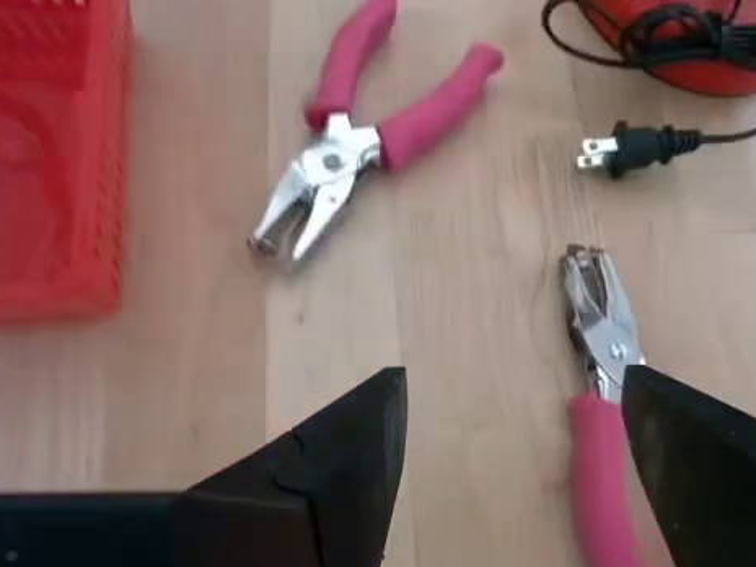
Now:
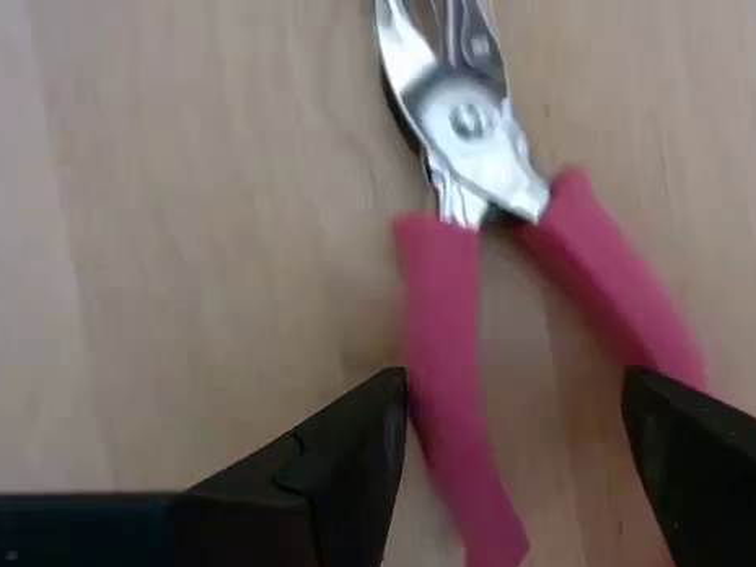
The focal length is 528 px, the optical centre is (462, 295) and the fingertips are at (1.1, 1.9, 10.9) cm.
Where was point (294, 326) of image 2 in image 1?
[514, 463]
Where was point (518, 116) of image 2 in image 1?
[636, 350]
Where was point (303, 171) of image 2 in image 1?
[523, 375]
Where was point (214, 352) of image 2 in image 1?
[473, 485]
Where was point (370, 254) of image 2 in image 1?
[555, 424]
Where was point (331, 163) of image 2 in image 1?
[537, 371]
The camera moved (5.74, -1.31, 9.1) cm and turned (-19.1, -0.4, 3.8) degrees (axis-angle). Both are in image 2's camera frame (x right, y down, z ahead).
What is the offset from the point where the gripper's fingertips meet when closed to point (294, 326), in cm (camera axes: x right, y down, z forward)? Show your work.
Same point in image 1: (514, 463)
Lens distortion: small
Corrected for the turn = (514, 463) rotated by (19.1, 0.4, -3.8) degrees = (520, 278)
Disparity in x = 520 - 294 = 226 px
Pixels from centre = 520 - 462 = 58 px
Depth = (focal length * move right - pixels from centre * move ahead) / disparity = (528 * 5.74 - 58 * 9.1) / 226 = (3030.72 - 527.8) / 226 = 2502.92 / 226 = 11.1 cm
Right of the camera = (x - centre x) * depth / focal length = (294 - 462) * 11.1 / 528 = -3.5 cm
Down from the camera = (y - centre y) * depth / focal length = (326 - 295) * 11.1 / 528 = 0.7 cm
From the fingertips = (right, down, depth) - fingertips = (-3.5, 0.7, 11.1) - (1.1, 1.9, 10.9) = (-4.6, -1.2, 0.2) cm
If I closed now, would that point be between the fingertips? maybe
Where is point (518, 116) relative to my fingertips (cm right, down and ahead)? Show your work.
Same point in image 1: (636, 350)
Lens distortion: small
Corrected for the turn = (636, 350) rotated by (19.1, 0.4, -3.8) degrees = (642, 159)
Disparity in x = 642 - 518 = 124 px
Pixels from centre = 642 - 462 = 180 px
Depth = (focal length * move right - pixels from centre * move ahead) / disparity = (528 * 5.74 - 180 * 9.1) / 124 = (3030.72 - 1638) / 124 = 1392.72 / 124 = 11.2 cm
Right of the camera = (x - centre x) * depth / focal length = (518 - 462) * 11.2 / 528 = 1.2 cm
Down from the camera = (y - centre y) * depth / focal length = (116 - 295) * 11.2 / 528 = -3.8 cm
From the fingertips = (right, down, depth) - fingertips = (1.2, -3.8, 11.2) - (1.1, 1.9, 10.9) = (0.1, -5.7, 0.3) cm
If I closed now, would that point be between the fingertips? no
